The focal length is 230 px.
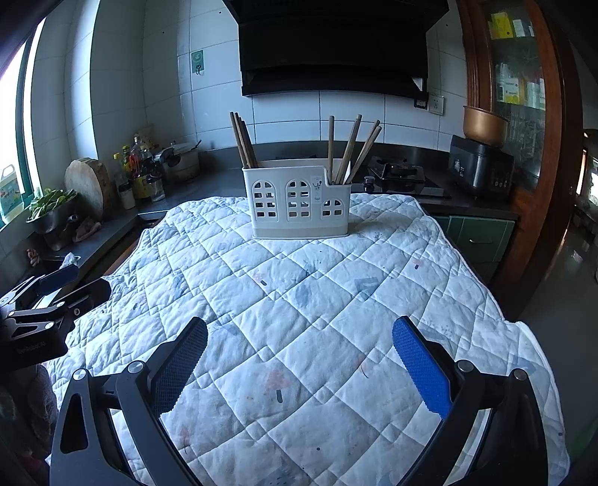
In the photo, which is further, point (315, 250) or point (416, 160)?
point (416, 160)

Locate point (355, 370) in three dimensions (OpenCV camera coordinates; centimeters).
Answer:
(6.0, 12.3, 21.7)

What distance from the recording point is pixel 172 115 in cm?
95.5

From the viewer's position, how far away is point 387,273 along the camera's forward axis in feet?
1.151

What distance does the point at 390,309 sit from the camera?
28.6cm

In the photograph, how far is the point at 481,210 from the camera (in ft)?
2.098

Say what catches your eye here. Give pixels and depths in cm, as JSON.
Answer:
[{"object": "quilt", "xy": [299, 299], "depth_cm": 31.0}]

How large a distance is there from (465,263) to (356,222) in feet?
0.822

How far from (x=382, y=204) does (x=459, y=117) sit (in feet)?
3.166

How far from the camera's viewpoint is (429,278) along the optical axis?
0.327m

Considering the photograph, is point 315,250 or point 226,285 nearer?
point 226,285

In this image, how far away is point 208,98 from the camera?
0.916 meters

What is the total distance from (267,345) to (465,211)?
2.579 feet

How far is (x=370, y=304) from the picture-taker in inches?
11.62

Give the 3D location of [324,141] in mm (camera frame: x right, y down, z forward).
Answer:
(128, -555, 1027)

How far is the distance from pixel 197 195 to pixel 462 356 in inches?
35.14

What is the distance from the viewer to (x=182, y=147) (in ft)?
2.944

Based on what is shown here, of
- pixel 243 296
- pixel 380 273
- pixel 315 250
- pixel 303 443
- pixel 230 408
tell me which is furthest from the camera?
pixel 315 250
